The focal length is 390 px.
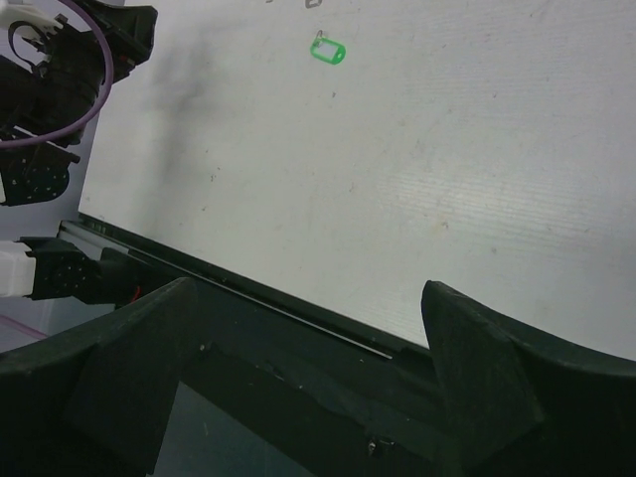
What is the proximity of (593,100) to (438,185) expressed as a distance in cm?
12.6

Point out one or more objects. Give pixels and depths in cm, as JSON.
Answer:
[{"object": "green tag", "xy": [327, 51], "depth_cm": 43.3}]

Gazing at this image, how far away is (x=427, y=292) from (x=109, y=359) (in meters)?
0.10

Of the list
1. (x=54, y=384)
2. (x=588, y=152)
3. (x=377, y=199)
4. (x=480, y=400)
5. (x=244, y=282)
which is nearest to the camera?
(x=54, y=384)

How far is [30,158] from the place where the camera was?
418mm

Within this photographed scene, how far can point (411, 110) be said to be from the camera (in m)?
0.37

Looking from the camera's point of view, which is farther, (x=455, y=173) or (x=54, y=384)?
(x=455, y=173)

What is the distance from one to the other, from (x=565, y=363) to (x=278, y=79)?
0.47 metres

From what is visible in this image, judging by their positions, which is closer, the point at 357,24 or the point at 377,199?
the point at 377,199

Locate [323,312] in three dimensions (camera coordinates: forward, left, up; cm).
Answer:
(40.0, -0.8, -7.7)

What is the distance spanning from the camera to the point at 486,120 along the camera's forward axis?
0.33 meters

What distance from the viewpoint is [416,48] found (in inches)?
14.62

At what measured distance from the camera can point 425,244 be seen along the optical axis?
0.34m

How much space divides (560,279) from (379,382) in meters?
0.17

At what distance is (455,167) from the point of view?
33.7cm

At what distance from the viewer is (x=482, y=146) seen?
12.85 inches

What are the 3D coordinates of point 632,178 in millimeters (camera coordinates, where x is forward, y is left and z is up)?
(266, -218, 40)

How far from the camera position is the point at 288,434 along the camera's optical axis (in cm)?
40.5
